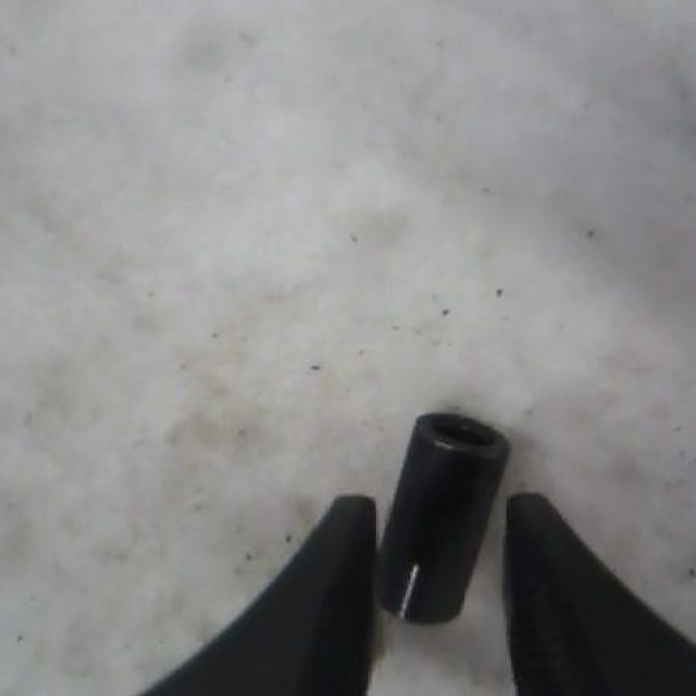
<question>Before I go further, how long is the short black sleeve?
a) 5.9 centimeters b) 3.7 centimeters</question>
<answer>b)</answer>
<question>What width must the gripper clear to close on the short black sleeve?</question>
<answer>1.7 centimeters.</answer>
